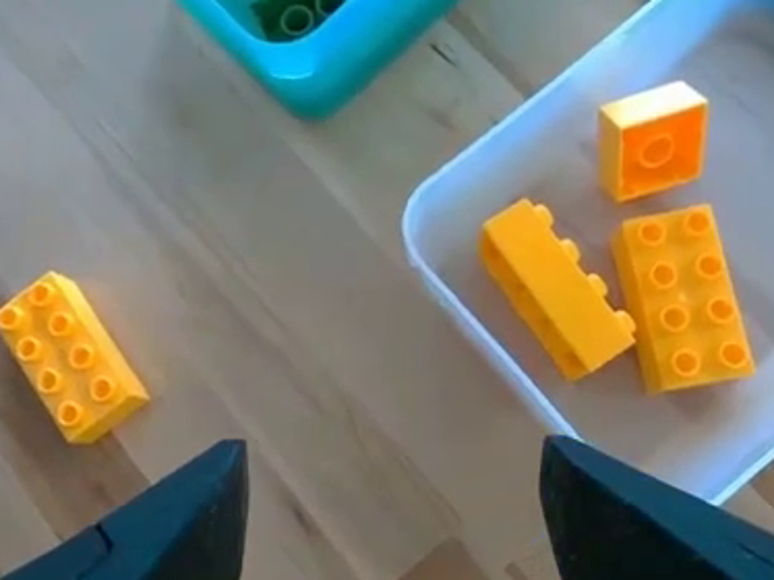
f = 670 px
L/R offset from the fingertips to the studded orange block at (65, 349) (m) = 0.120 left
the studded orange block at (65, 349) distance along gripper axis (m) = 0.154
fingertip-to-yellow brick at (694, 351) distance (m) = 0.169
